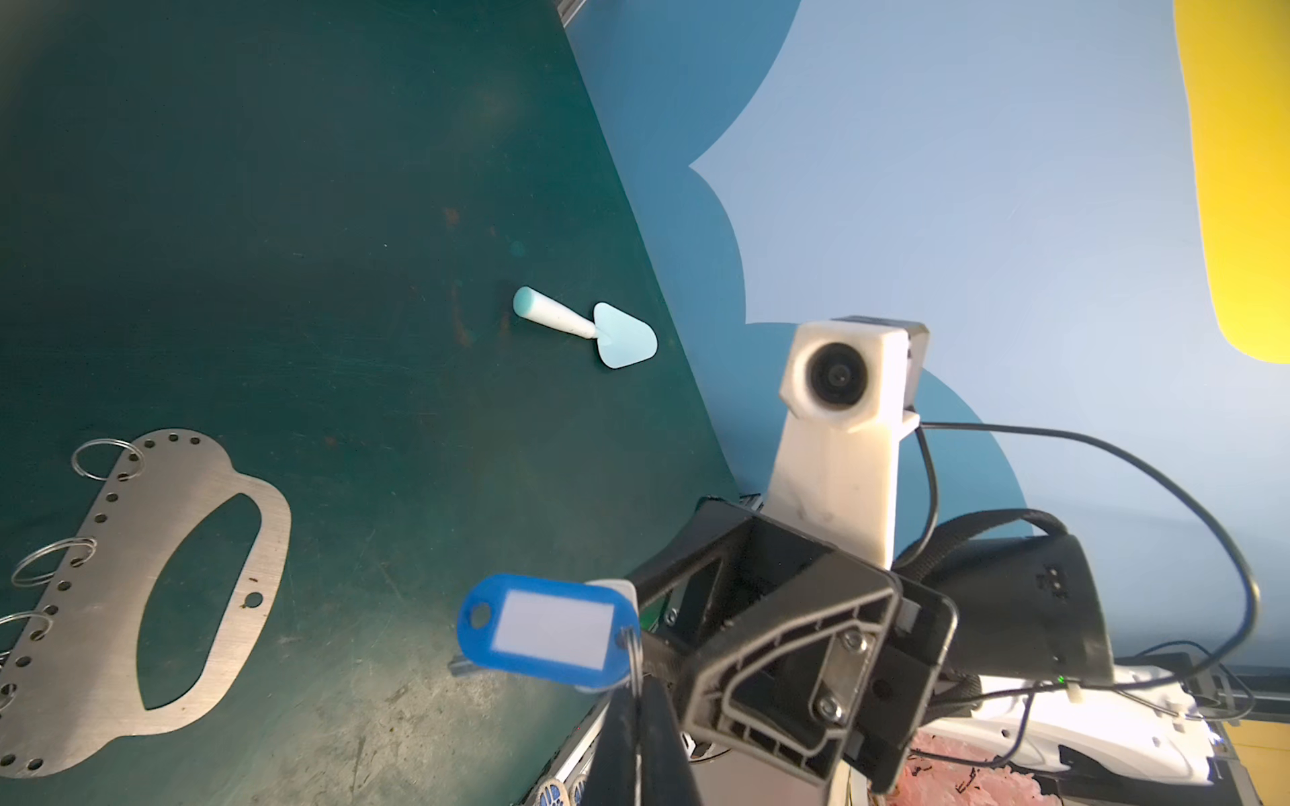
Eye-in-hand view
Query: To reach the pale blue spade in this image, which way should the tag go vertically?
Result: up
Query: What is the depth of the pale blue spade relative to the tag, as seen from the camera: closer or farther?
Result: farther
